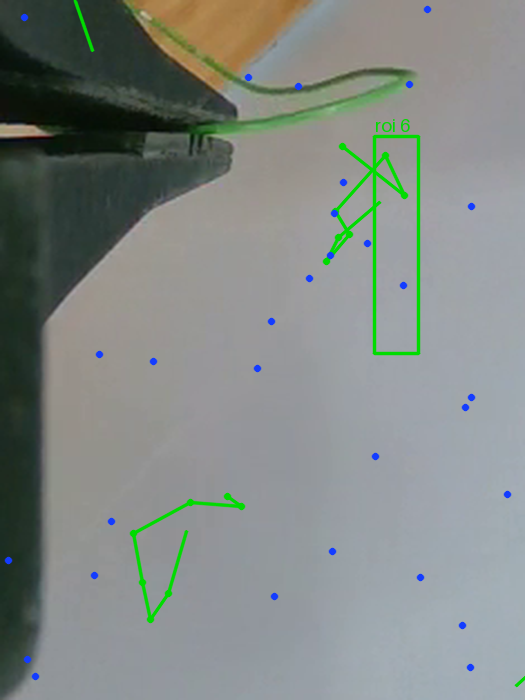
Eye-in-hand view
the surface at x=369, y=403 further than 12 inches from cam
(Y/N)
Y

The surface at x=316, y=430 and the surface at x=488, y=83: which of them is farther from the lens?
surface at x=488, y=83

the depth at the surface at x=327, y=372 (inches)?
27.9

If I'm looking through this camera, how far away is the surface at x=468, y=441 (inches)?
25.1

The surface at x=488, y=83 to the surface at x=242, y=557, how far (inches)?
17.2

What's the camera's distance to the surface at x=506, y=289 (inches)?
27.0

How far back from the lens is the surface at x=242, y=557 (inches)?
26.0

